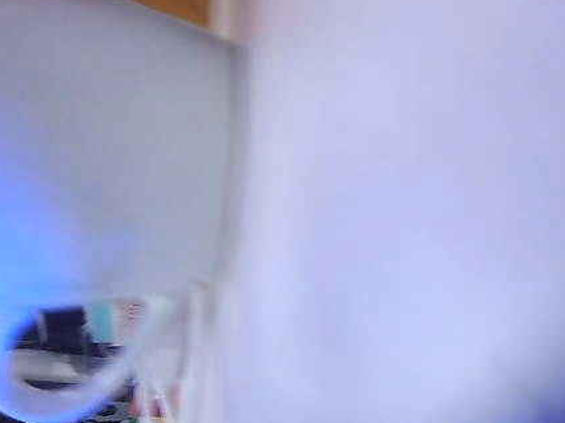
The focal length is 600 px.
How far from the camera would you say pixel (258, 76) is? Report lengths in centimeters. Just the number.
14.6

I want to know how far pixel (290, 21) is from the camera. Report lengths in centimeters. Just the number.
11.2

How far back from the lens is pixel (148, 129)? Report lengths in centimeters. Just the number.
15.2

which is nearer, pixel (243, 307) or pixel (51, 346)
pixel (243, 307)

What's the camera's distance to pixel (61, 264)? Report lengths in centimeters. Just the number.
15.7

Let me know the depth of pixel (259, 48). Report lengths in centimeters. Just the number.
14.5

